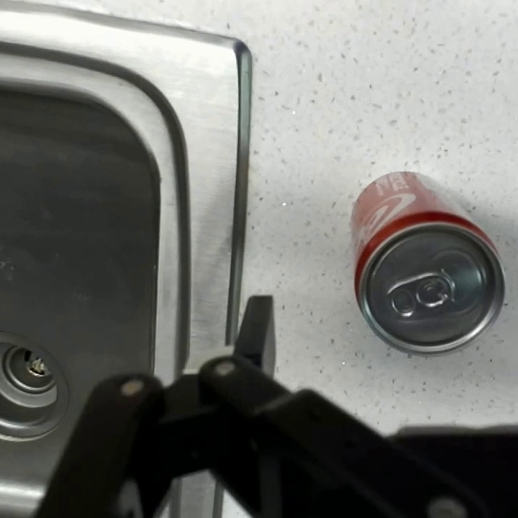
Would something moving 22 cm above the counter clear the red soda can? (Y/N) Y
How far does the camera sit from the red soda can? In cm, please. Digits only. 19.6
